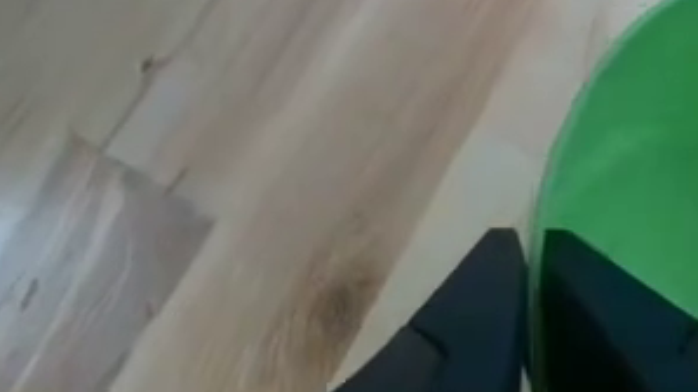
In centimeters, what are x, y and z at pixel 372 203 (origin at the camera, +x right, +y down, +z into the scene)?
(0.7, 0.2, 20.2)

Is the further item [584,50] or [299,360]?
[584,50]

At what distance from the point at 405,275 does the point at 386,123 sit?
41mm

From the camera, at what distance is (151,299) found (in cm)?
18.9

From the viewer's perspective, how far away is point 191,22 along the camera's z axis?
20.1cm

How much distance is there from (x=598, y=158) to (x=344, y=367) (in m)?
0.088

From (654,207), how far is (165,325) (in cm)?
11.4

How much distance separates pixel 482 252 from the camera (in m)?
0.097

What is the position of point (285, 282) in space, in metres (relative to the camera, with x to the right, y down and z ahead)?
(-0.015, 0.021, 0.195)

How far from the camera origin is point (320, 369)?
0.633 ft

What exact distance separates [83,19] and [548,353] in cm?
15.0

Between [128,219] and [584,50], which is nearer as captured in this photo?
[128,219]

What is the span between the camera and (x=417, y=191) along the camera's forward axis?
20.4cm

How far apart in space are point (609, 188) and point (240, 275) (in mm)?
94

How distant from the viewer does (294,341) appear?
193mm

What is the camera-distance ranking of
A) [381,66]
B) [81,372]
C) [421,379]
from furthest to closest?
[381,66] → [81,372] → [421,379]

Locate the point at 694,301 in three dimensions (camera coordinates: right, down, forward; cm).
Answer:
(6.6, 2.1, 14.0)

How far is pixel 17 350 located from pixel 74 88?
61 millimetres

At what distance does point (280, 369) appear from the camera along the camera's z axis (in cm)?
19.1

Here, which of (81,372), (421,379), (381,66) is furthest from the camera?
(381,66)

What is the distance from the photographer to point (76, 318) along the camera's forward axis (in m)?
0.185

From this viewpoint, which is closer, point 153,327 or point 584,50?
point 153,327

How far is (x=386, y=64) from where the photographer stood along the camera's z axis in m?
0.209
